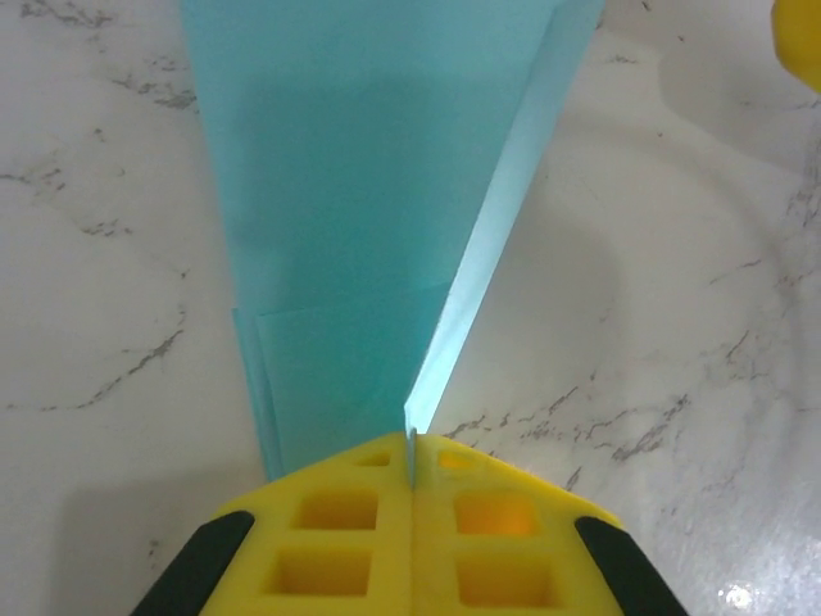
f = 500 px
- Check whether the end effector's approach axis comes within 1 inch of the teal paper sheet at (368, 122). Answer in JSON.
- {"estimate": false}
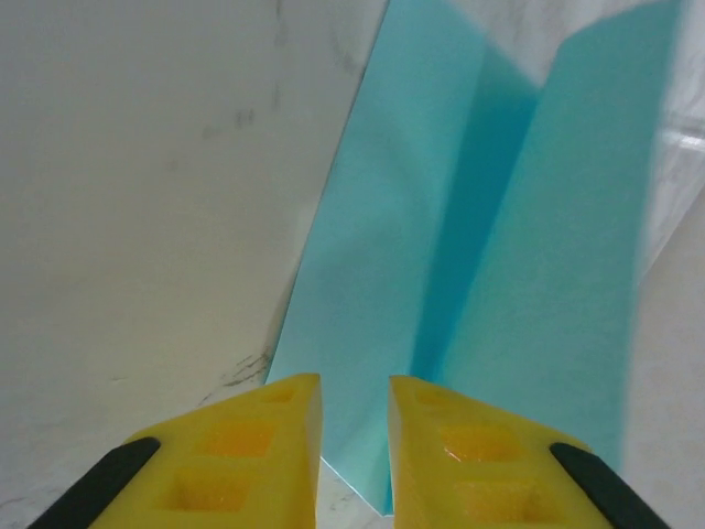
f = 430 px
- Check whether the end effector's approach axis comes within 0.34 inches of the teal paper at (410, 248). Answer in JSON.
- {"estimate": false}
